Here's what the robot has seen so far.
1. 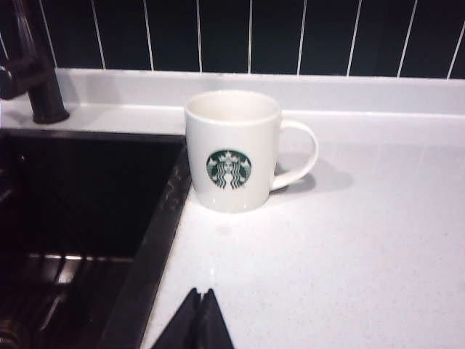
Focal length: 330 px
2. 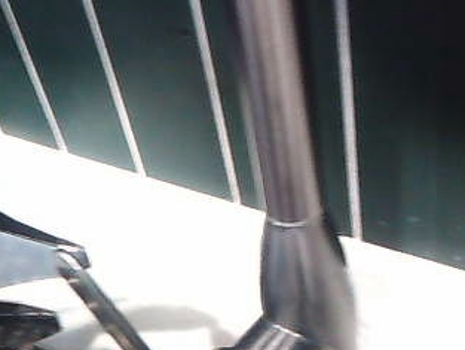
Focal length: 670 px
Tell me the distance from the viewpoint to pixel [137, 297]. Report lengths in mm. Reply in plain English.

Looks like 442 mm.

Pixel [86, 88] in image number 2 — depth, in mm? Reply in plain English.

428 mm from the camera.

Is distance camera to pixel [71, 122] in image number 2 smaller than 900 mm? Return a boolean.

true

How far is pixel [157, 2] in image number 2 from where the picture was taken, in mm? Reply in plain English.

349 mm.

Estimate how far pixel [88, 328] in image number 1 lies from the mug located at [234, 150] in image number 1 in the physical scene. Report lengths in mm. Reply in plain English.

Estimated: 329 mm.

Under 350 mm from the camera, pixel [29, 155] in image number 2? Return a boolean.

false

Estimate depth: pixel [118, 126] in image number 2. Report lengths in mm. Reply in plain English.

That's 432 mm.

